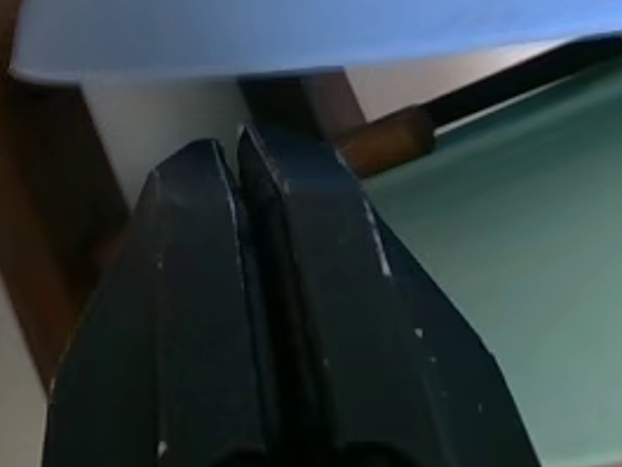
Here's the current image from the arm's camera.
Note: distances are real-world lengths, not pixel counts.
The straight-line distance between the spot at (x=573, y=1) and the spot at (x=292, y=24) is 1.1 inches.
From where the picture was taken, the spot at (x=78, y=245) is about 7.2 inches away.
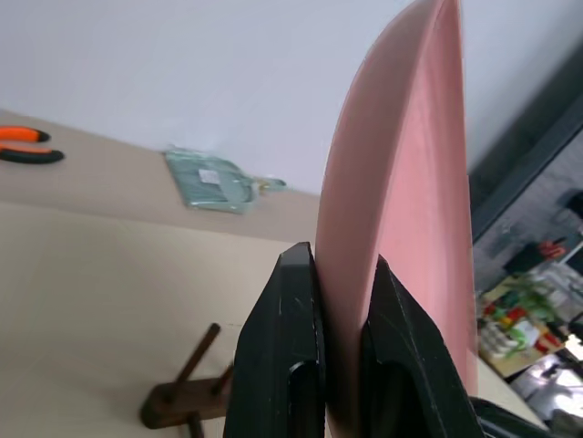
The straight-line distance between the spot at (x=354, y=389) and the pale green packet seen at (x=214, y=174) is 21.9 inches.
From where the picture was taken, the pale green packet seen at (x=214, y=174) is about 23.3 inches away.
